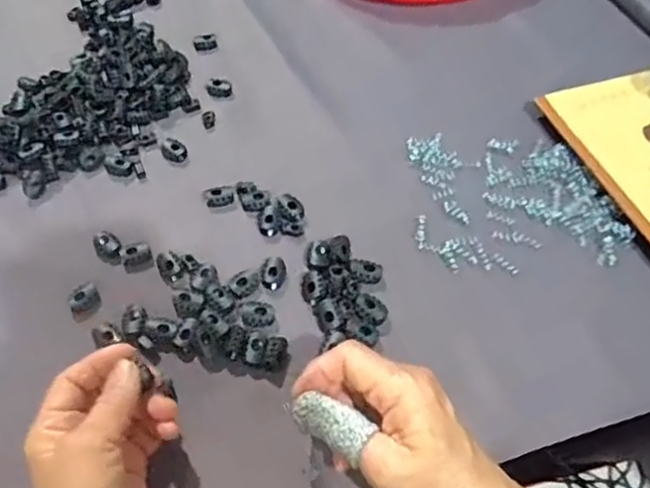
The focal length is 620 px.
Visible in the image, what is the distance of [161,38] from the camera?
56.6 cm

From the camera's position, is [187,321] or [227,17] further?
[227,17]

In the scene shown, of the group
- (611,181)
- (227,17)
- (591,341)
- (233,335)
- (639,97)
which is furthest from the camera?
(227,17)

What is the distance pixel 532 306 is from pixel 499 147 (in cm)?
13.6

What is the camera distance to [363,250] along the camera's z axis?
44.6 cm

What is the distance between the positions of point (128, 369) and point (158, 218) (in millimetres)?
150

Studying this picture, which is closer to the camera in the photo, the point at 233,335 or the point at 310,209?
the point at 233,335

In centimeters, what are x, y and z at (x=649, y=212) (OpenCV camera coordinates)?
(21.7, -2.2, 46.8)

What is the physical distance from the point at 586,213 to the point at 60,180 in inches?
15.45

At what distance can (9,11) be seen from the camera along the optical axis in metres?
0.590

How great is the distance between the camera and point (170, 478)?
0.348 meters

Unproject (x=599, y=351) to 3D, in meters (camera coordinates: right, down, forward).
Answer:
(0.172, 0.069, 0.433)

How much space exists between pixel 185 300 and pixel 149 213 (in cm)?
8.5

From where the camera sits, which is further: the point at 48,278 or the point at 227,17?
the point at 227,17

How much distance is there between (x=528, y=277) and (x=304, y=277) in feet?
0.489

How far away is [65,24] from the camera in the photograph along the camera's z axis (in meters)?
0.572

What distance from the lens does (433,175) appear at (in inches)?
19.32

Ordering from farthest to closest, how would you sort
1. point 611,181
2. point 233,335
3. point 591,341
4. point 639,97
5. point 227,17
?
point 227,17 > point 639,97 > point 611,181 > point 591,341 > point 233,335

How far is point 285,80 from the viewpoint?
54.2 centimetres

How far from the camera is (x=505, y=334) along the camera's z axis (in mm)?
430

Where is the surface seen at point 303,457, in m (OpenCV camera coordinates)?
(-0.014, 0.124, 0.361)

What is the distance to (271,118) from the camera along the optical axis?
0.512 meters

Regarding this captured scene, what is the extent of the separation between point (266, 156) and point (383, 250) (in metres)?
0.120
